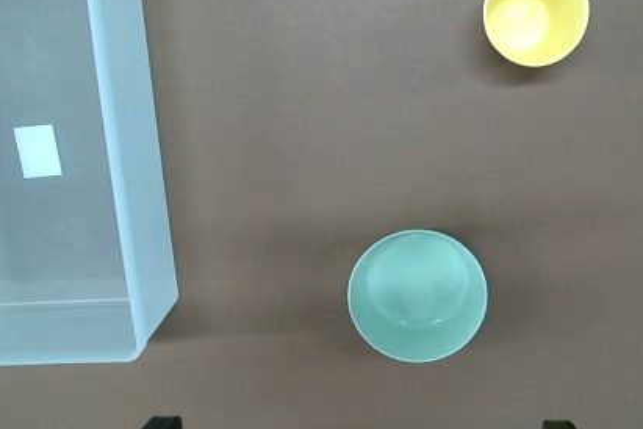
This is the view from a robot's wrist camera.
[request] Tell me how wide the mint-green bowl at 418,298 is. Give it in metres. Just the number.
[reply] 0.125
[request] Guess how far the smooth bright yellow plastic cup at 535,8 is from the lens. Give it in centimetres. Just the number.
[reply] 51.5
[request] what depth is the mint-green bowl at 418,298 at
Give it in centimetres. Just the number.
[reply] 57.6
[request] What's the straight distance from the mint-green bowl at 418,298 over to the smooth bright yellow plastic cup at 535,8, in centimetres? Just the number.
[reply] 28.1
